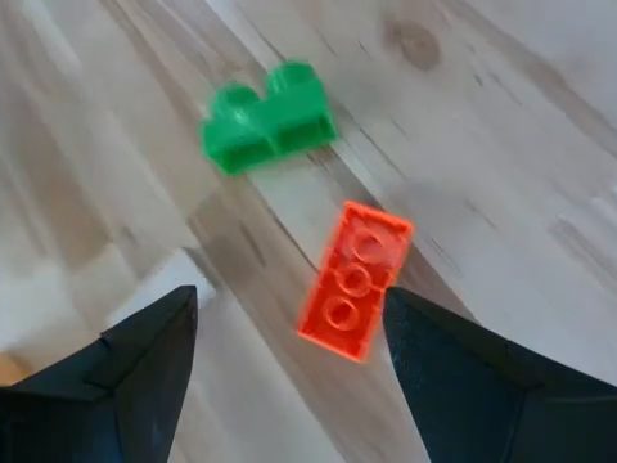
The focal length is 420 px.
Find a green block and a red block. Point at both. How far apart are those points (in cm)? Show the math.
Green block: at (268, 117), depth ≈ 19.6 cm
Red block: at (354, 279), depth ≈ 18.5 cm
Difference across the image ≈ 8.4 cm
Depth difference = 19.6 − 18.5 = 1.1 cm
Distance = √(difference across the image² + depth difference²) = √(8.4² + 1.1²) = 8.5 cm
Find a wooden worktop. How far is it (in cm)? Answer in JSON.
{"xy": [514, 166], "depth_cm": 18.8}
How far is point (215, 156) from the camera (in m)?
0.210
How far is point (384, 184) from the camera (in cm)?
20.5
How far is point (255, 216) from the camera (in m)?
0.223
